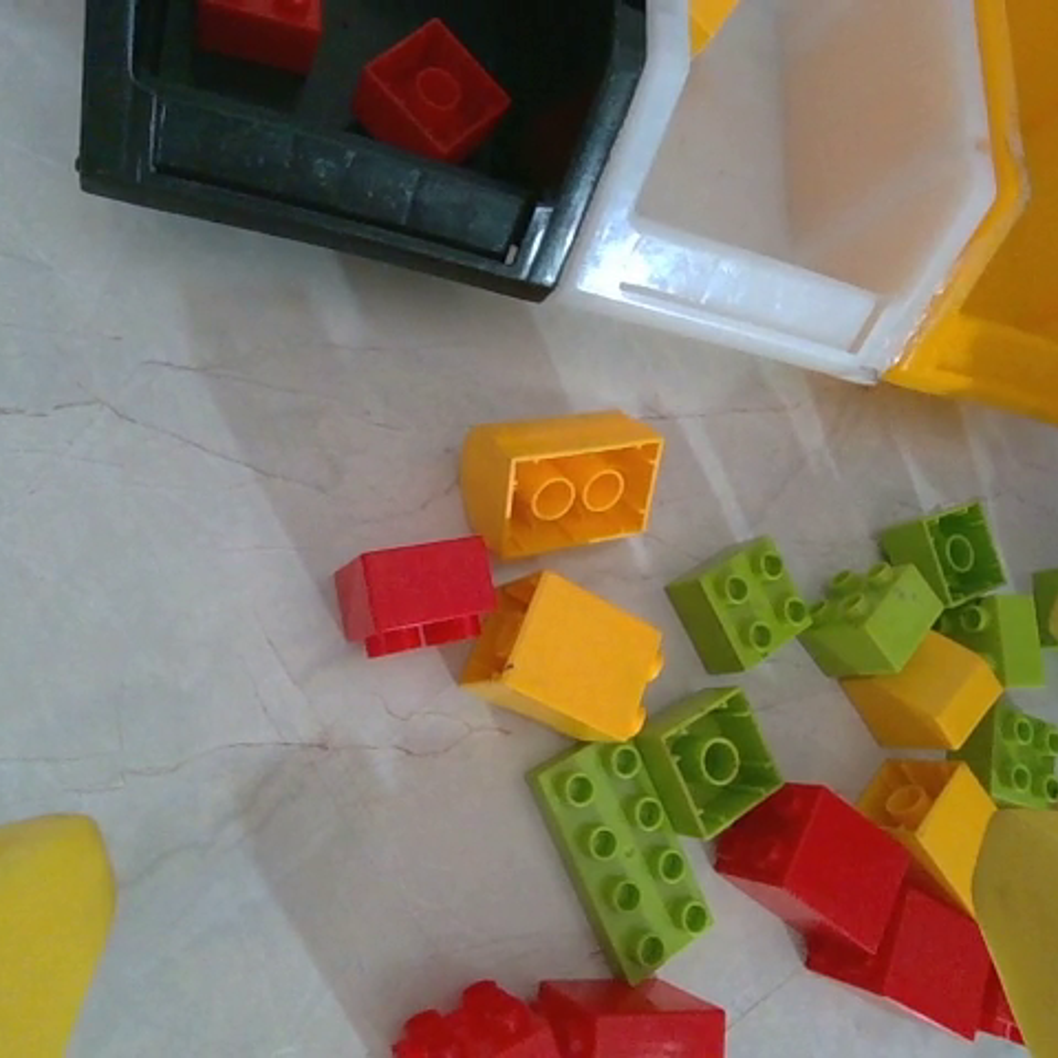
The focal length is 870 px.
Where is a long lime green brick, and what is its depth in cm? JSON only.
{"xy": [624, 856], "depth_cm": 23.8}
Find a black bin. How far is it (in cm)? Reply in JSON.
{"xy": [327, 188], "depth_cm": 21.1}
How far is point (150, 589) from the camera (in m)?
0.210
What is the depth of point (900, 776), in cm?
28.8
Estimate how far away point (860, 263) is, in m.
0.290
